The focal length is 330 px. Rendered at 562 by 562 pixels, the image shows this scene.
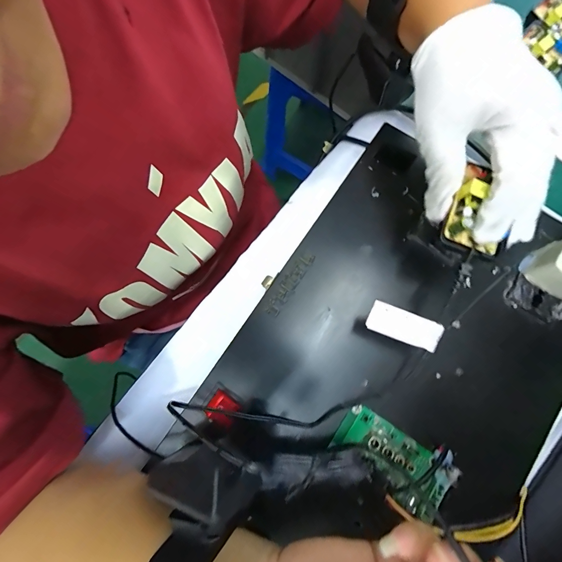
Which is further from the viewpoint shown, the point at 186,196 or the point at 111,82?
the point at 186,196

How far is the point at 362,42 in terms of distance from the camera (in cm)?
30.2

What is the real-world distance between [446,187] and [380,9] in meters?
0.153

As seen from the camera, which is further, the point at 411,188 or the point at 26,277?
the point at 411,188

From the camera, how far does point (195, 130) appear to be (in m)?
0.242

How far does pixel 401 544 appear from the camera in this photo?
5.57 inches

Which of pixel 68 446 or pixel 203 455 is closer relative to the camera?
pixel 203 455

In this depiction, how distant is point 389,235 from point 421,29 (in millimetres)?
145

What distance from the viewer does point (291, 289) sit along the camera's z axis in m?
0.263

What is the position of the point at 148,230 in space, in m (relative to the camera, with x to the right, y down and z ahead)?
(-0.104, -0.040, 0.262)

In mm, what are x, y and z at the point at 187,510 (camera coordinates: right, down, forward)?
(-49, 119, 172)

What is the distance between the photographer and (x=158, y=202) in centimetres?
25.9

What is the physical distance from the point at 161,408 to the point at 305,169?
2.854 feet

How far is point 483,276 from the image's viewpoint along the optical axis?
0.262m

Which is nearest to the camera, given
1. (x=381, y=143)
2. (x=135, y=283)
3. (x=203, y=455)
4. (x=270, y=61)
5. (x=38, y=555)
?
(x=203, y=455)

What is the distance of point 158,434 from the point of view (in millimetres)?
286

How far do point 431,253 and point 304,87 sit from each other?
0.590 meters

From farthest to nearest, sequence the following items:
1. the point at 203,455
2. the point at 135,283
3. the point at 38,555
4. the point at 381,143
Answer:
the point at 381,143 > the point at 135,283 > the point at 38,555 > the point at 203,455

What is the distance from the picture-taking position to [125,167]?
0.225 m

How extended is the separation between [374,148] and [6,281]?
282mm

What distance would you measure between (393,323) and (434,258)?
8.2 cm

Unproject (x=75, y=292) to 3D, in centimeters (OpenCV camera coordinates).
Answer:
(-14.5, 0.8, 23.5)

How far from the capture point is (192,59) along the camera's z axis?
0.214 meters
